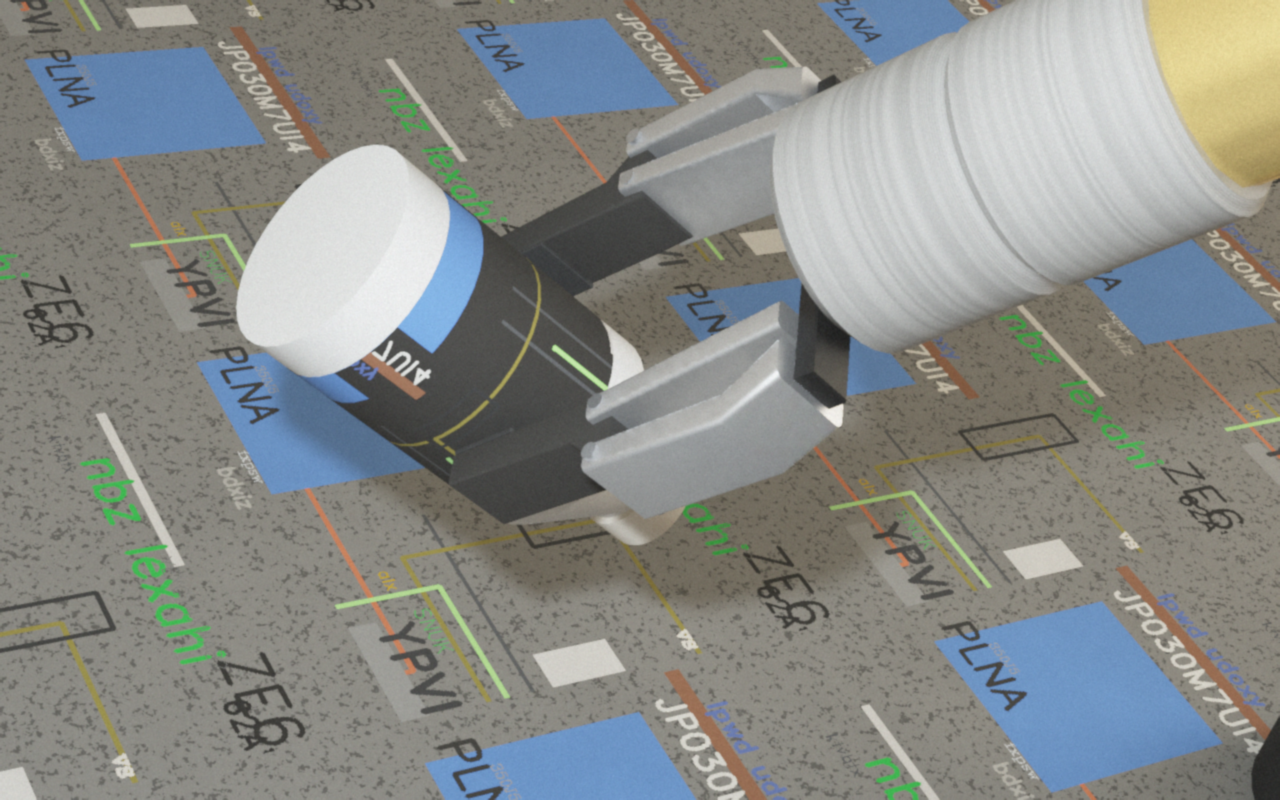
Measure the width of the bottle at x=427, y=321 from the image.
About 6.0 centimeters.
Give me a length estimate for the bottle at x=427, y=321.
I'd say 8.9 centimeters.
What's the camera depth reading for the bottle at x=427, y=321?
The depth is 61.5 centimeters.
